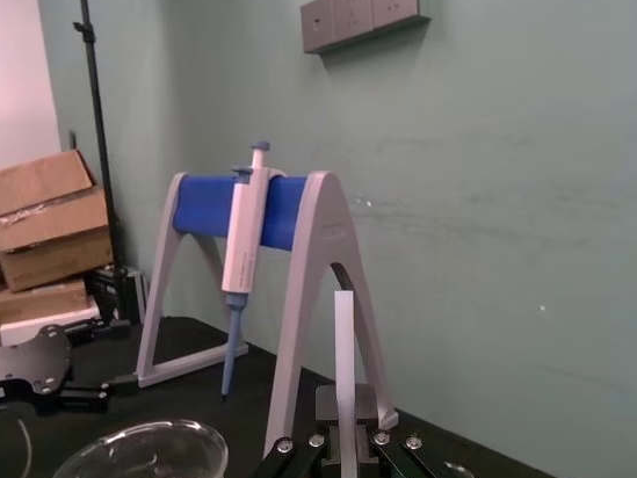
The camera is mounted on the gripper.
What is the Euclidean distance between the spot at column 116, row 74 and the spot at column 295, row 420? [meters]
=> 1.523 metres
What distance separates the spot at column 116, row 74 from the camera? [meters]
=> 1.613 metres
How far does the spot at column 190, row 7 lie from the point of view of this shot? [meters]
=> 1.185 metres
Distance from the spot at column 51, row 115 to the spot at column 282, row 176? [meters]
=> 2.357 metres
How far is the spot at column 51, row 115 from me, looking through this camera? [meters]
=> 2.301 metres
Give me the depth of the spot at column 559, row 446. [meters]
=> 0.662 metres
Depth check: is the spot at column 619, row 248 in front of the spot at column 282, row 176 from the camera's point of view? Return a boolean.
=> false
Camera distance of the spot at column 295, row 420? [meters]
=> 0.511 metres
